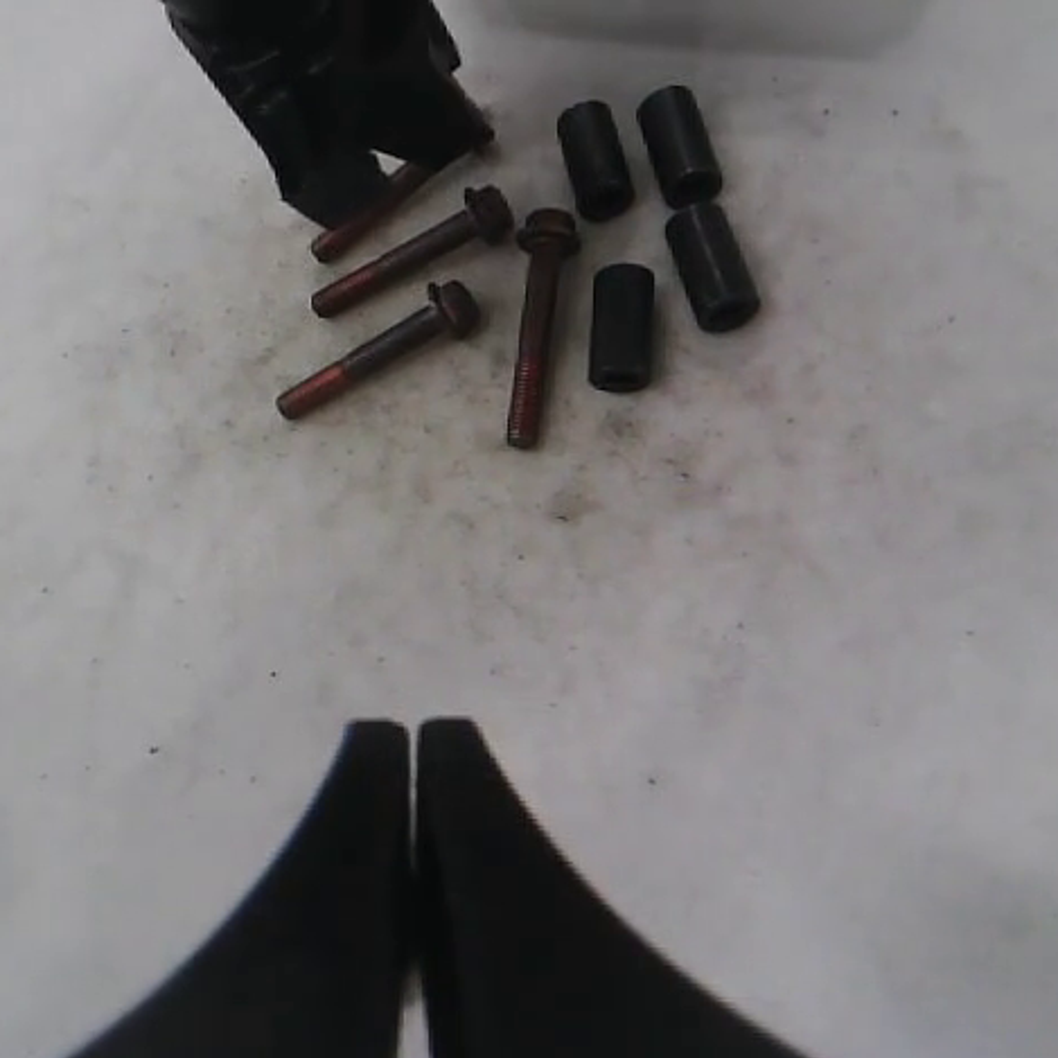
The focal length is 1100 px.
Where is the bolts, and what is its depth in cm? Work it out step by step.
Location: (535, 328)
Edges: (533, 446), (551, 210)
Size in pixels = √((551 - 533)² + (446 - 210)²) = 237 px
Actual size ≈ 7.3 cm
Depth = focal length · actual size / size in pixels = 1100 · 7.3 / 237 = 33.9 cm
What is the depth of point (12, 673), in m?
0.387
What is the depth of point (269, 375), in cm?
38.4
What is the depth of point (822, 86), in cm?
33.2
